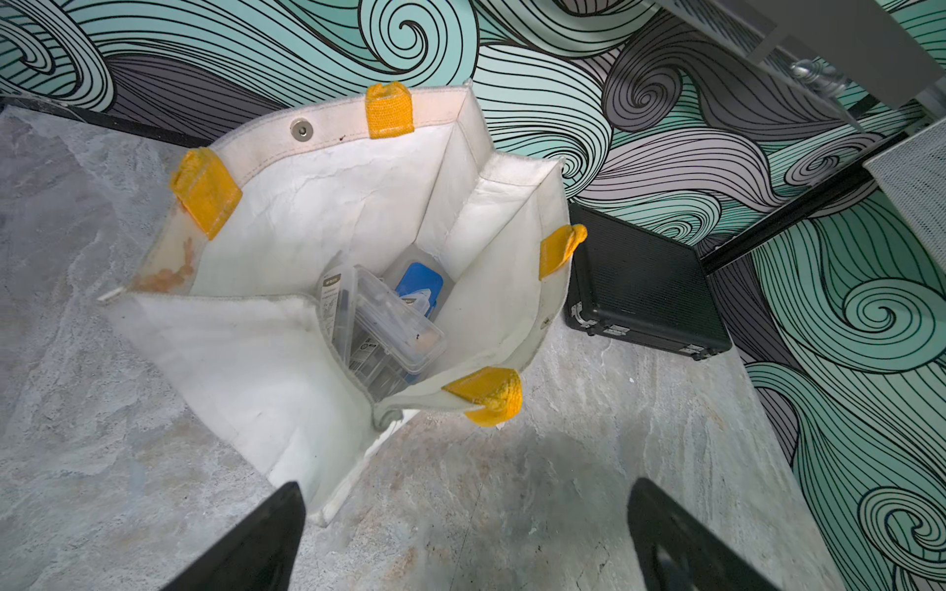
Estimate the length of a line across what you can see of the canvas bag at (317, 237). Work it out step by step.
Real size ≈ 22.5 cm
Edge pixels: (211, 144), (516, 411)
Apparent size = sqrt((516 - 211)^2 + (411 - 144)^2) = 405 px
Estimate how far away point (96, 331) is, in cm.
30.2
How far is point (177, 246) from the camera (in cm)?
16.4
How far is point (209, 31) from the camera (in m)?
0.350
